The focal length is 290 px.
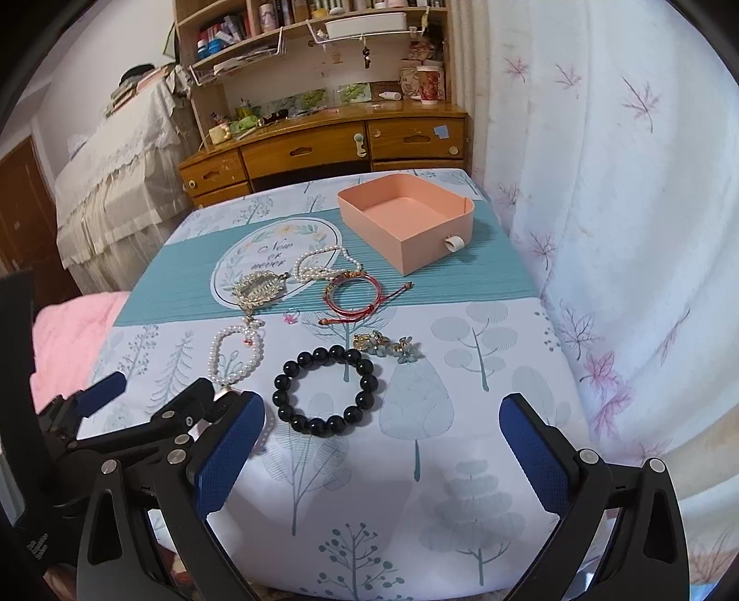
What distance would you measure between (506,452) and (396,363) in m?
0.14

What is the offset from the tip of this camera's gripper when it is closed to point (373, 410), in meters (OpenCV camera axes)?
(-0.005, 0.048, 0.121)

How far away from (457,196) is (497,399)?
0.943 ft

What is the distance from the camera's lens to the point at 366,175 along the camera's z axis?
22.47 inches

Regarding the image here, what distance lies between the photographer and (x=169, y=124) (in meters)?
1.02

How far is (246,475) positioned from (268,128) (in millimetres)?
1434

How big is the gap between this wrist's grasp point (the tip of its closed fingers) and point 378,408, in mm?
130

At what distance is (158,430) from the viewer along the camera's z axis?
0.302ft

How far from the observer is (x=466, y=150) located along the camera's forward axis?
0.96 m

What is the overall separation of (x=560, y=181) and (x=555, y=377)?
13.14 inches

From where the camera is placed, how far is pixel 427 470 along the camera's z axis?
0.21m

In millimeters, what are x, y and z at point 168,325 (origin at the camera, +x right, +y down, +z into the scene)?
(-312, 12, 342)

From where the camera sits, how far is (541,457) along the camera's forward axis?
0.07 m

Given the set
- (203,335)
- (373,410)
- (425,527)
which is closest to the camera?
(425,527)

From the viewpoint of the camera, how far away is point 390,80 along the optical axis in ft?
4.19

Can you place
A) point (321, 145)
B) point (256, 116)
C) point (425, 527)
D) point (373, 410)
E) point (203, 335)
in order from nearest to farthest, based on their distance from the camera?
point (425, 527) < point (373, 410) < point (203, 335) < point (321, 145) < point (256, 116)

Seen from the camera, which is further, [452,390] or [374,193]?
[374,193]

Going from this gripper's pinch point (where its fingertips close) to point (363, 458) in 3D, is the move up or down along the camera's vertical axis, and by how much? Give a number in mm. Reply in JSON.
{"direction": "down", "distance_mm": 85}

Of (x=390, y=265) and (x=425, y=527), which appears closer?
(x=425, y=527)

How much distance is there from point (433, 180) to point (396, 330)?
39.1 cm

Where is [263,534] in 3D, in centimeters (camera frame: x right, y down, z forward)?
(-10.0, 19.0, 18.1)

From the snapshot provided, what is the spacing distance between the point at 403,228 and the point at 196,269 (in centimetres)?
36.1

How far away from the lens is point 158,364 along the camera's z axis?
0.992 ft

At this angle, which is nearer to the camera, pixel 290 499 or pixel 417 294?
pixel 290 499

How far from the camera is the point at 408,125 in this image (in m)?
0.92

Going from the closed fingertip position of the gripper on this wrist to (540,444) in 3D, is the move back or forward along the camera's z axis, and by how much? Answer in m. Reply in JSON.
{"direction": "back", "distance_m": 0.057}

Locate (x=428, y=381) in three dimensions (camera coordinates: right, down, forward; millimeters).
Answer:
(48, 60, 260)
